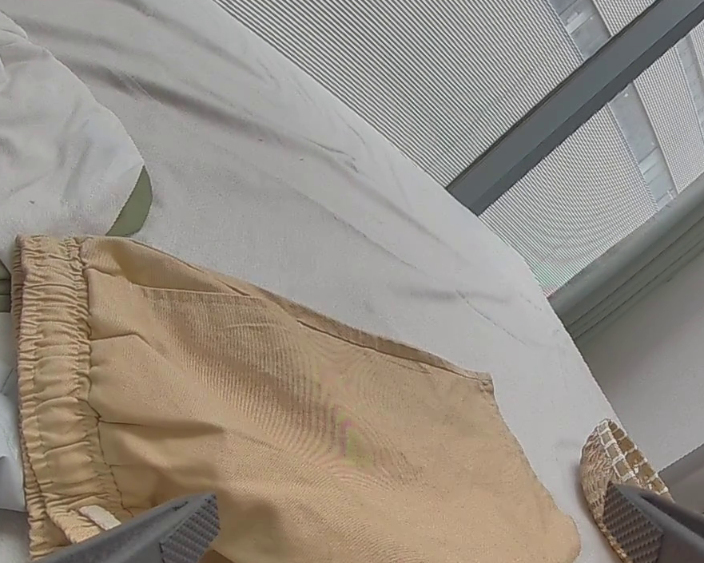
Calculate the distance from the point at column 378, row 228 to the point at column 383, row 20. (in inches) ~31.2 in
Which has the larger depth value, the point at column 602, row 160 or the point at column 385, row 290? the point at column 602, row 160
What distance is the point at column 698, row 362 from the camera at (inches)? ~58.3 in
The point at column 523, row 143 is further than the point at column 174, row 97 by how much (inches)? ~35.6 in
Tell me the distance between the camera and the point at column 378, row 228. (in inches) ~22.7 in
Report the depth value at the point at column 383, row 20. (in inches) ~40.7 in
